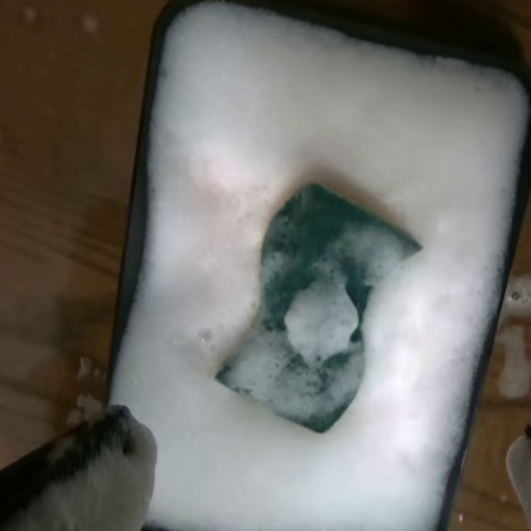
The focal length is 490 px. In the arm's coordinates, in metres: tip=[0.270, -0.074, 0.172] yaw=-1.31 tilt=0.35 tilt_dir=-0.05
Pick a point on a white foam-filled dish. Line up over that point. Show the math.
White foam-filled dish: at (295, 105)
Spot straight below the gripper: (298, 292)
Error right in the image ~ -0.002 m
Error up in the image ~ 0.091 m
Image right, in the arm's axes = (cos(yaw), sin(yaw)) = (cos(-1.31), sin(-1.31)) = (0.258, -0.966)
Image up, in the arm's axes = (-sin(yaw), cos(yaw)) = (0.966, 0.258)
Move = error right * image right + error up * image up = -0.002 * (0.258, -0.966) + 0.091 * (0.966, 0.258) = (0.087, 0.025) m
Goal = tip + move = (0.270, -0.074) + (0.087, 0.025) = (0.357, -0.049) m
Length of the move = sqrt(0.087**2 + 0.025**2) = 0.091 m
Lined up before the move (within 0.02 m)? 0.091 >= 0.02, so no
